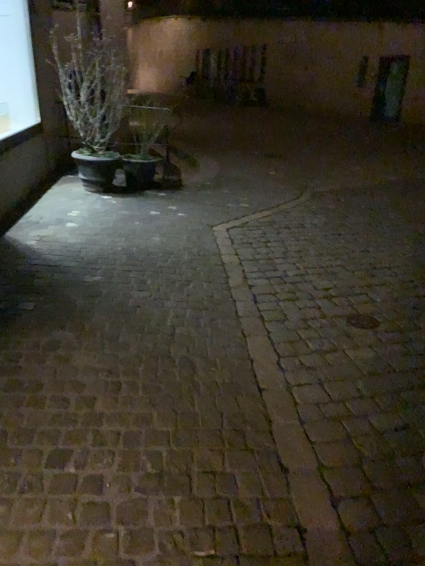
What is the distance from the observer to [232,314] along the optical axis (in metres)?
2.90

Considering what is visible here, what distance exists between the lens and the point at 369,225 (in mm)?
4801

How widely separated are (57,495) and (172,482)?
388 millimetres

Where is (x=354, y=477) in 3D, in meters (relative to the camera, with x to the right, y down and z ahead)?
(0.53, 0.75, 1.75)

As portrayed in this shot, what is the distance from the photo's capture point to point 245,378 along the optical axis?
229 centimetres

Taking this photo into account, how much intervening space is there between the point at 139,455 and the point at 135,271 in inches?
69.3

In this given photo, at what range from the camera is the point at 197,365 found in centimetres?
236

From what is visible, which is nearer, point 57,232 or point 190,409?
point 190,409

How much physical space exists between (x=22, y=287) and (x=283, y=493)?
206 cm

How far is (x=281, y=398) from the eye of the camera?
2156 mm

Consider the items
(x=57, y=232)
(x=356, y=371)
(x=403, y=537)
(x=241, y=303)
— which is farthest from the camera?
(x=57, y=232)

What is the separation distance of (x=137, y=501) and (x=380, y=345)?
1638mm

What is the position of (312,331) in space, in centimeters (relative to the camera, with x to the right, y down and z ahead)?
(59, 32, 275)

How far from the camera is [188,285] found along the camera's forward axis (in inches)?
127

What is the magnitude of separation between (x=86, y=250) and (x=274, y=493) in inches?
100

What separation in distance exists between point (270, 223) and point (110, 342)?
273 centimetres

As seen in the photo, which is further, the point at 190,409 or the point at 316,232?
the point at 316,232

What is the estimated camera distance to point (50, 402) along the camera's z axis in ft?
6.50

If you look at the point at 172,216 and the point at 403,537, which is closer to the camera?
the point at 403,537

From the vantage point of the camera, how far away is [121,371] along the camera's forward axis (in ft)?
7.34

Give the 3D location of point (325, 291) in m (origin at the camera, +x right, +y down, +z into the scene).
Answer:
(0.79, 0.11, 3.28)

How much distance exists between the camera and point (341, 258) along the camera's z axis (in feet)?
12.8

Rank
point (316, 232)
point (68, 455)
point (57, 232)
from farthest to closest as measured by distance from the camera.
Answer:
point (316, 232) > point (57, 232) > point (68, 455)
